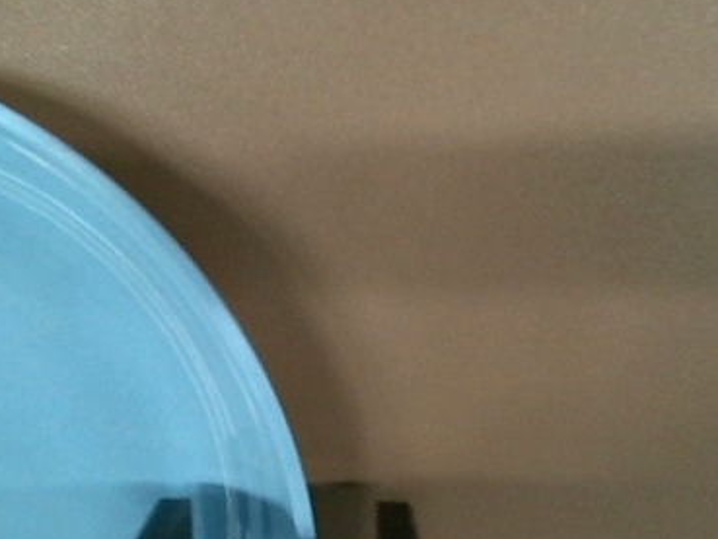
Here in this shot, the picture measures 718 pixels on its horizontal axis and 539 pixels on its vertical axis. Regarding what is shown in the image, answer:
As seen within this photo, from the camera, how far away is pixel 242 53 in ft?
0.47

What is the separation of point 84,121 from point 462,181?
0.245ft

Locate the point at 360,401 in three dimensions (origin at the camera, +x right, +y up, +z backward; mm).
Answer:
(0, -28, -157)

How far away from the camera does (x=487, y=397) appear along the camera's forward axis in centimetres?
15.6

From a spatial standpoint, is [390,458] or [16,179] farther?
[390,458]

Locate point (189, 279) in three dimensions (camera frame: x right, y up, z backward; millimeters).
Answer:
(-29, -2, -129)

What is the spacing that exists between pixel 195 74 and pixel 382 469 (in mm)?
89

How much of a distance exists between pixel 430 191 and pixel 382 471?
0.198ft

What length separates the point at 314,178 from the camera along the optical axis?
147mm

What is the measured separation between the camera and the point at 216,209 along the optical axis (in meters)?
0.15

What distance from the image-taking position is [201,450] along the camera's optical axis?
0.15 metres

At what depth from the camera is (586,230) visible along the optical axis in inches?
5.81

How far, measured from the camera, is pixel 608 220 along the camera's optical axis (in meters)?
0.15

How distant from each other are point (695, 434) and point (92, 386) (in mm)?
125

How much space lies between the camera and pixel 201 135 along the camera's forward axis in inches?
5.75

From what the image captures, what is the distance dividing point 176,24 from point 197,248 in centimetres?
4.3

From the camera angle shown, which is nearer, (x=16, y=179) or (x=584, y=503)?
(x=16, y=179)

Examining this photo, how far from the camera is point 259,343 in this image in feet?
0.51

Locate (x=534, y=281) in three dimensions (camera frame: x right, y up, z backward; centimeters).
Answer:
(3.5, -0.2, -15.0)

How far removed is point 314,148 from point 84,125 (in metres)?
0.05
